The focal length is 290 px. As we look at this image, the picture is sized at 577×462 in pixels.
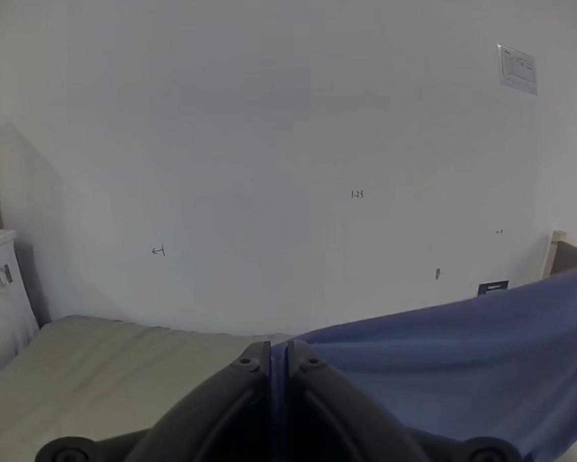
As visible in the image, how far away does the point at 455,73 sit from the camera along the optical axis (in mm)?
763

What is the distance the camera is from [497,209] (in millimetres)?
898

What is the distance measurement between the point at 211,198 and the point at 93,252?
0.51m

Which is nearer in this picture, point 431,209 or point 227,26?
point 227,26

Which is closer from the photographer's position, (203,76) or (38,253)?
(203,76)

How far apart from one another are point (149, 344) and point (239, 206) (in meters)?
0.53

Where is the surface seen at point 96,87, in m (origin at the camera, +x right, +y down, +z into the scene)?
(-0.638, -0.474, 0.735)

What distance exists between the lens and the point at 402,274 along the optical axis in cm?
94.7

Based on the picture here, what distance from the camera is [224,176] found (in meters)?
0.84

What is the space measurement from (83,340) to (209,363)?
0.44 meters

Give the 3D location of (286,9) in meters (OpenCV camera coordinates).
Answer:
(0.002, -0.667, 0.700)

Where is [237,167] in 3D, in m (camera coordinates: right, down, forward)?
(-0.150, -0.188, 0.832)

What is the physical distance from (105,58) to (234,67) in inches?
17.97

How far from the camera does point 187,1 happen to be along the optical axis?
0.67 metres

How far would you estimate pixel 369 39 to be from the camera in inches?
28.85

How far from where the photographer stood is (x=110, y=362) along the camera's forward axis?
0.68 m

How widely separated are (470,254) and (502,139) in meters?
0.44

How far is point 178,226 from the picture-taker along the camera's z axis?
2.873 ft

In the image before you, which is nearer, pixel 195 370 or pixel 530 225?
pixel 195 370

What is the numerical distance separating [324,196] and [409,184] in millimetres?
284

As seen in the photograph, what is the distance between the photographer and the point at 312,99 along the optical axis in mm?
784
